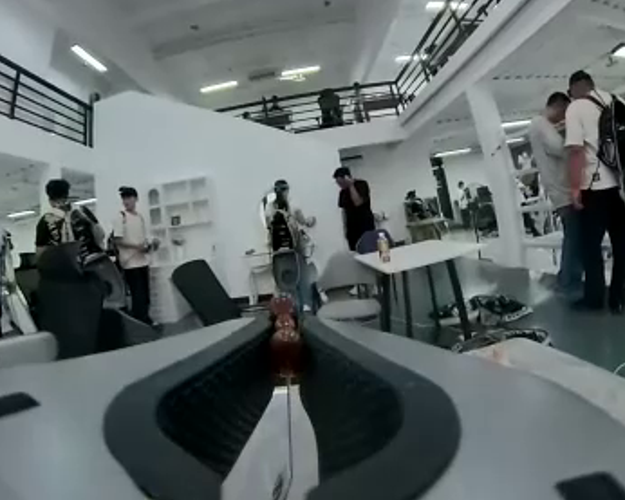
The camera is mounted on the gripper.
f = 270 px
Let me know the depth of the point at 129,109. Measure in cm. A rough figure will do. Roughly 329 centimeters.
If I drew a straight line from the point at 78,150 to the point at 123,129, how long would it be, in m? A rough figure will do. 0.80 meters
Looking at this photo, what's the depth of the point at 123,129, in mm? Roughly 3317 millimeters from the viewpoint.
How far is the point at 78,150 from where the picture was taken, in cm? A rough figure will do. The depth is 310 centimeters.
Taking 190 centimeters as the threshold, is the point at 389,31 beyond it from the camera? yes
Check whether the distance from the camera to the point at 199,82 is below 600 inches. yes
